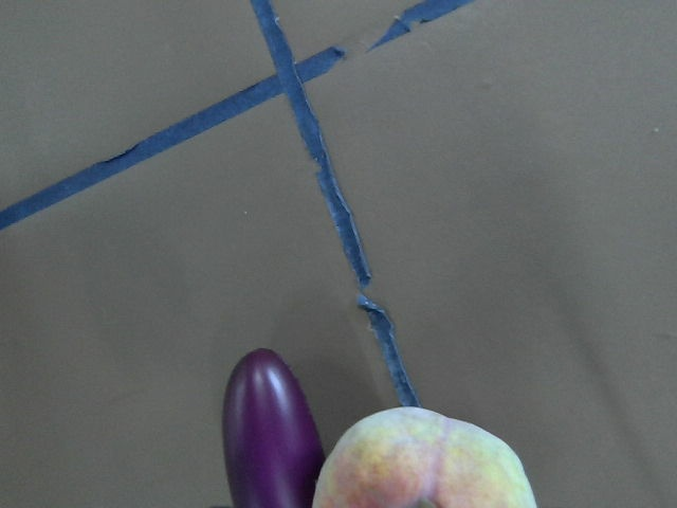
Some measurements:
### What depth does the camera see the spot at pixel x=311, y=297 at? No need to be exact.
23 cm.

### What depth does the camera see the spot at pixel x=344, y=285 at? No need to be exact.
23 cm.

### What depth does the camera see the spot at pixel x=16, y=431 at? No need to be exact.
27 cm.

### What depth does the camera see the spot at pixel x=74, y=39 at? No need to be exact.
26 cm.

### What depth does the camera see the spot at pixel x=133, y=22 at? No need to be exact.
25 cm.

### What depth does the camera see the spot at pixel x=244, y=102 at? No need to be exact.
24 cm.

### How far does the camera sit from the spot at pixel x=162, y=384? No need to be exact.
25 cm.

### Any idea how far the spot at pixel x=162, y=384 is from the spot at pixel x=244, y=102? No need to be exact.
15 cm.

